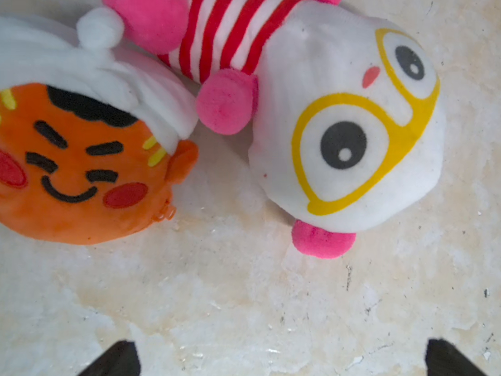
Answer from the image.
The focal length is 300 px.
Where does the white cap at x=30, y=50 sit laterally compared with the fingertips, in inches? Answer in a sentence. The TCP must translate sideways to align with the white cap at x=30, y=50, by 3.9in to the left.
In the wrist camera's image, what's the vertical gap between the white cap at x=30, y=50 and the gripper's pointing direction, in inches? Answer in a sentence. In the wrist camera image, the vertical offset of the white cap at x=30, y=50 from the gripper's pointing line is 3.1in up.
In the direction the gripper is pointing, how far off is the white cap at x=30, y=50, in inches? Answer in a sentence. The white cap at x=30, y=50 lies ahead of the gripper tips, along the gripper axis, by 2.6in.
